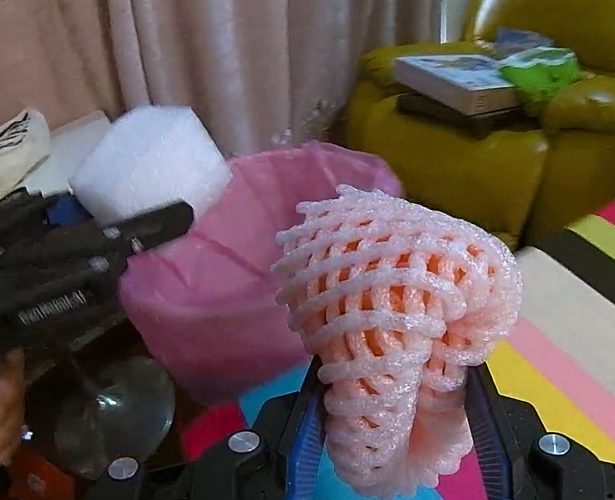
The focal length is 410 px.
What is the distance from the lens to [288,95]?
4.114 feet

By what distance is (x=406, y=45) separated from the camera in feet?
4.37

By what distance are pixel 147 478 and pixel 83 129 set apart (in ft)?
3.15

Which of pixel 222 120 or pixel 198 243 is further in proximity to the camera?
pixel 222 120

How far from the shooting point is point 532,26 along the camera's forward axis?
119.4cm

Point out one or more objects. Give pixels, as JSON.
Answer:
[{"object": "pink foam fruit net", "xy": [393, 318]}]

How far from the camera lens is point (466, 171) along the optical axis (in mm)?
969

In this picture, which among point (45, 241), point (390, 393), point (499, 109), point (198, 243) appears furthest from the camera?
point (499, 109)

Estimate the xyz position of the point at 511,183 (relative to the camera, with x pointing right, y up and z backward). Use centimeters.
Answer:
(48.1, 16.4, -88.8)

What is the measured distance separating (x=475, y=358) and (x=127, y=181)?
6.43 inches

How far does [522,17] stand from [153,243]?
63.32 inches

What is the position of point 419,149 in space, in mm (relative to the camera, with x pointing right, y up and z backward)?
(300, 280, -1076)

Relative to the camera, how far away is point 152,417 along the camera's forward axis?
0.99 metres

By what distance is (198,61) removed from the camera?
1023 mm

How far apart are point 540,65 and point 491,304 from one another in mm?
1226

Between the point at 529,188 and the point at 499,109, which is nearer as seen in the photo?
the point at 529,188

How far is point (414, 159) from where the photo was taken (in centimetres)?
109.2

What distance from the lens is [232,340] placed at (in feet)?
0.79
